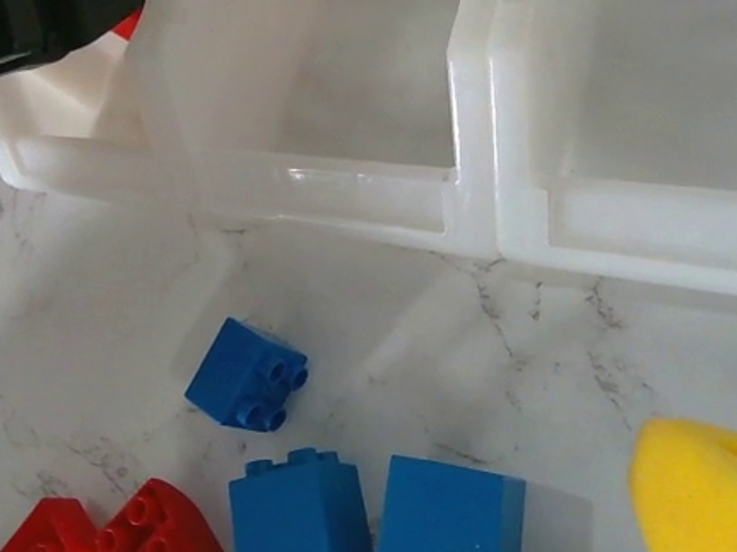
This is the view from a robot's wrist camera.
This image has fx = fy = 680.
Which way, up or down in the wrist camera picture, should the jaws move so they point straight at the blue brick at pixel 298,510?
down
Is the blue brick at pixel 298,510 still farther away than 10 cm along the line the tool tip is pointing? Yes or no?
No
